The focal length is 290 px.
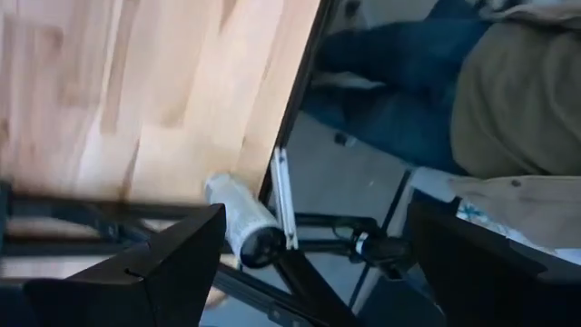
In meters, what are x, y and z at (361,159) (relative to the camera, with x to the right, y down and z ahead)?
(0.401, -0.038, 1.700)

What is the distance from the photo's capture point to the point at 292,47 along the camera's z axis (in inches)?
16.44

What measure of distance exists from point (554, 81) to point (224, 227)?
549 mm

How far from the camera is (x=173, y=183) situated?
40.5 centimetres

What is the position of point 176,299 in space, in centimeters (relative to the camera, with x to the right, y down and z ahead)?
(-2.8, 3.2, 7.1)

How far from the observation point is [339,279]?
184.4cm

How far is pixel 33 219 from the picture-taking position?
324 millimetres

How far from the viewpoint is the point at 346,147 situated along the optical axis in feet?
5.30

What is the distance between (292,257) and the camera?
386 millimetres

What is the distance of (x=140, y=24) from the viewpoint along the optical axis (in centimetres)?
32.2

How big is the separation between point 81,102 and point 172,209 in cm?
16.9

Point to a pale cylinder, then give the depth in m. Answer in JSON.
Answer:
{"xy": [241, 218], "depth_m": 0.324}

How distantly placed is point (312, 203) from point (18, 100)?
4.670 feet

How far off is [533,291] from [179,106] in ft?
1.25

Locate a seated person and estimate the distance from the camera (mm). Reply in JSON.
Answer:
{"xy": [472, 91], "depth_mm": 570}

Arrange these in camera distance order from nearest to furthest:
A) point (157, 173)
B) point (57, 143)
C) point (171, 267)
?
point (171, 267) → point (57, 143) → point (157, 173)

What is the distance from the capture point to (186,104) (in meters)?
0.38

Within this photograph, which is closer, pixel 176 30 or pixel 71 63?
pixel 71 63

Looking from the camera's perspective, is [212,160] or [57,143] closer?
[57,143]
